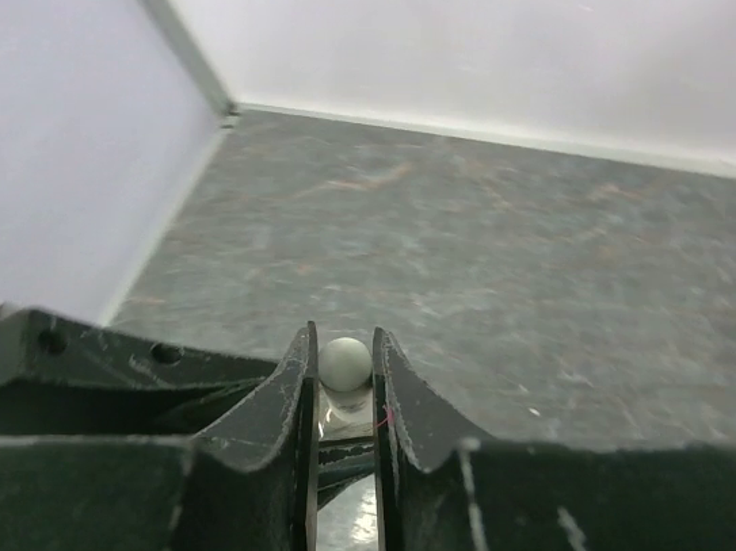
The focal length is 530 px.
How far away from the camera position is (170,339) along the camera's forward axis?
0.74 metres

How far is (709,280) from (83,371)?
25.34 inches

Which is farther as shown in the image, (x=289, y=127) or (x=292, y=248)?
(x=289, y=127)

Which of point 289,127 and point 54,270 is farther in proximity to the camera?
point 289,127

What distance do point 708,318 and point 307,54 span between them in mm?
635

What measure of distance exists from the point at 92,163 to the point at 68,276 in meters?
0.18

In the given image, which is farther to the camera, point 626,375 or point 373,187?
point 373,187

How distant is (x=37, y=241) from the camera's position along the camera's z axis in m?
0.73

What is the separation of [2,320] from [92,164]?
0.73m

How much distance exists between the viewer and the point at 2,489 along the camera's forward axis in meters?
0.03

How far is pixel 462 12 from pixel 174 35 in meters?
0.47

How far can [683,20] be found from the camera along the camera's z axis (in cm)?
53.9

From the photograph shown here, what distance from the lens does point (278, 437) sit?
7.7cm

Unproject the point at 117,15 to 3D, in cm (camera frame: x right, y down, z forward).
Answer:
(-36.7, -38.1, 75.3)

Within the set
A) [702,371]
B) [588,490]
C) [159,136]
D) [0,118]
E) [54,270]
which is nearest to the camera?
[588,490]

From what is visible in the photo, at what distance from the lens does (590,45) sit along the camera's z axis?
0.60 metres

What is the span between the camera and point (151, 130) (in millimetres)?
859

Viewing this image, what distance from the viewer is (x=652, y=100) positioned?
24.89 inches

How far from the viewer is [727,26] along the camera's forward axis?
20.77 inches

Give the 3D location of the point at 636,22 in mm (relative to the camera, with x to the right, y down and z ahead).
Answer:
(283, -268, 559)

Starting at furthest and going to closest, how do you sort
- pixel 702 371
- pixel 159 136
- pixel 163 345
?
1. pixel 159 136
2. pixel 702 371
3. pixel 163 345

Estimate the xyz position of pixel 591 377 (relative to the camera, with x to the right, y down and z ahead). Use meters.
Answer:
(0.242, 0.110, 0.580)

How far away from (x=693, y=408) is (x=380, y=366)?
548 millimetres
